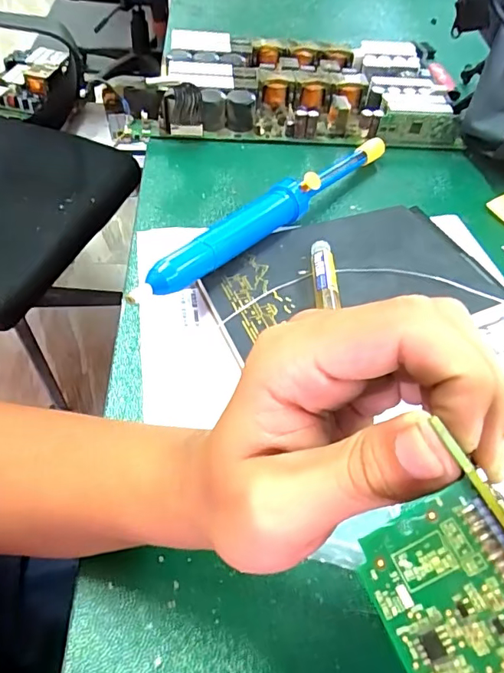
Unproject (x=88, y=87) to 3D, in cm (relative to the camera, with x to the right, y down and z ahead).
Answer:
(-77.8, -118.2, 238.1)

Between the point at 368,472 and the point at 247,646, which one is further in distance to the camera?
the point at 247,646

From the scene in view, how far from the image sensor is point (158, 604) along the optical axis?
24.2 centimetres

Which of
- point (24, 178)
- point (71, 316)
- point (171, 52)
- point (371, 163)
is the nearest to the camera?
point (371, 163)

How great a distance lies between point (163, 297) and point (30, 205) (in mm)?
678

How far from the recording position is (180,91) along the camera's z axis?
1.682ft

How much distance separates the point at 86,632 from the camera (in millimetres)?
232

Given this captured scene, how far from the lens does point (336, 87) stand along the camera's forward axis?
567mm

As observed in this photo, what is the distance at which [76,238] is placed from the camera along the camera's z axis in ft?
2.903

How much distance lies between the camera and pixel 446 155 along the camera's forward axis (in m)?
0.551

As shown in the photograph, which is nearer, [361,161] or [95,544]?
[95,544]

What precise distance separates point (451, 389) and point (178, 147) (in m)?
0.471

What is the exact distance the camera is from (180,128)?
0.526m

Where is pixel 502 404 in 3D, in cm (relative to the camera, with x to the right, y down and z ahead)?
(6.7, 1.8, 13.4)

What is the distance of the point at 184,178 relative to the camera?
478 mm

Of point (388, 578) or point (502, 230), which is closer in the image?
point (388, 578)

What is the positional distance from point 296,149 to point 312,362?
1.489 feet

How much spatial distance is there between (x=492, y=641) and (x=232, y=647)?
17.1 cm

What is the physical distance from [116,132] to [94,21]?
100.0 centimetres

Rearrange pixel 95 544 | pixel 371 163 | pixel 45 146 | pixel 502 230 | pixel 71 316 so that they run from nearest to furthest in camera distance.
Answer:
pixel 95 544, pixel 502 230, pixel 371 163, pixel 45 146, pixel 71 316

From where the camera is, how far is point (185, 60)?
584mm

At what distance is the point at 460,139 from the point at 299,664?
1.796ft

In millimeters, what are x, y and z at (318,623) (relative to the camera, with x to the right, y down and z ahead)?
(32, 139, 242)
